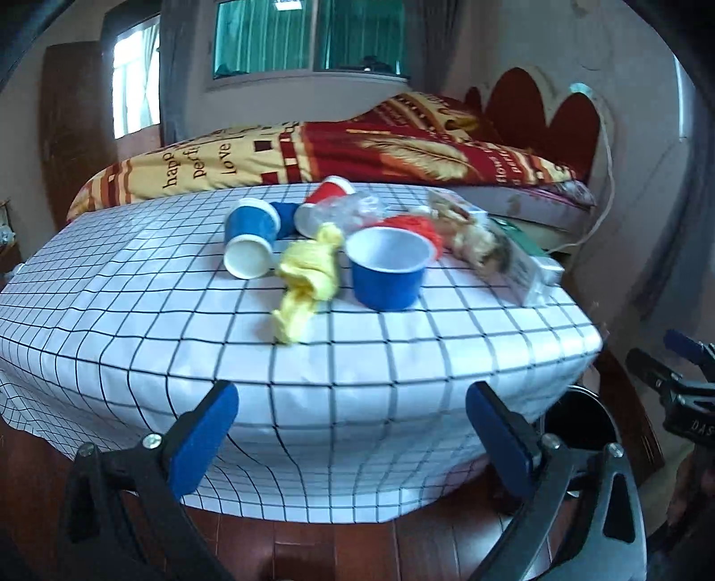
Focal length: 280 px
Work out how far the red paper cup is from the camera's viewpoint. Answer in a sentence.
The camera depth at the red paper cup is 29.1 cm.
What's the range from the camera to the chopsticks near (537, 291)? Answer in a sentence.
I don't see any chopsticks in this image.
At which pixel can you see a crumpled yellow wrapper, and how far away, in cm?
(309, 279), 21.7 cm
Find the table. Give the pixel, then the depth in cm.
(134, 304), 24.0 cm
What's the distance from my viewpoint to the point at (168, 202)? Answer in a sentence.
The camera depth at the point at (168, 202) is 51.3 cm.
camera to the point at (282, 114) distance pls
Answer in a sentence.
Along the camera's viewing axis, the point at (282, 114) is 161.0 cm out.
